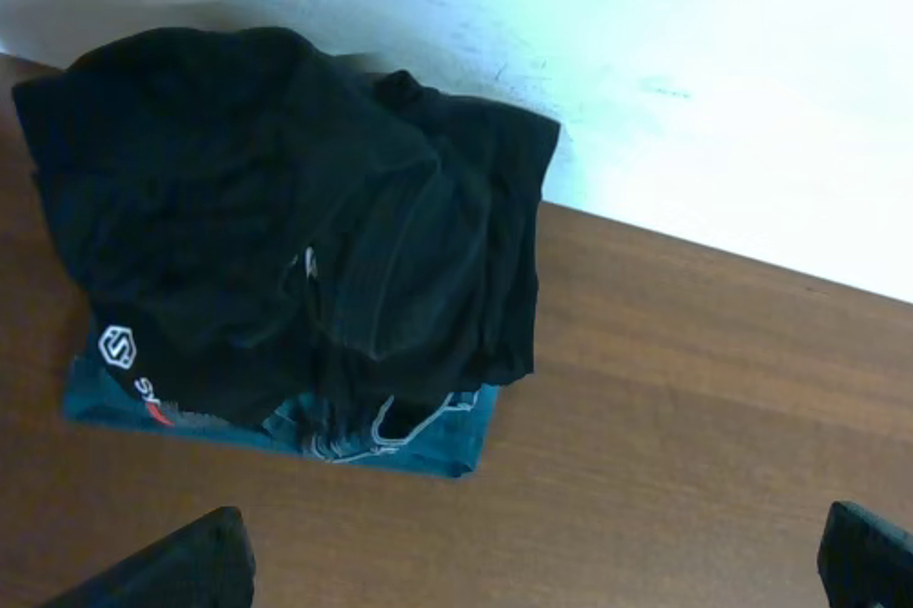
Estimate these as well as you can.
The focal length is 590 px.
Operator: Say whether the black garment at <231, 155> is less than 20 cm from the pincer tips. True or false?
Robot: False
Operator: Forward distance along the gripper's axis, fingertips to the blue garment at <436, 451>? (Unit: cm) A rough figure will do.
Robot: Around 27 cm forward.
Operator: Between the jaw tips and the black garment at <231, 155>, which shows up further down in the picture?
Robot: The jaw tips are further down in the picture.
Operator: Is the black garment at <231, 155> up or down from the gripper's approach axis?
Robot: It's up in the gripper's frame.
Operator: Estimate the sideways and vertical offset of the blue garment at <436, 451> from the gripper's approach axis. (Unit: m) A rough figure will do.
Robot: Go 0.07 m left and 0.19 m down.
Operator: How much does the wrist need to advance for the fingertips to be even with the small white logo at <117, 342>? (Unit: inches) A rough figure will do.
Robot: Approx. 8 in.
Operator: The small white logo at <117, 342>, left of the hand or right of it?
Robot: Pretty sure it's left.
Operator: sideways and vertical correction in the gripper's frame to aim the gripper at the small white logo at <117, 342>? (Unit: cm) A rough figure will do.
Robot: Move 23 cm left and 7 cm down.
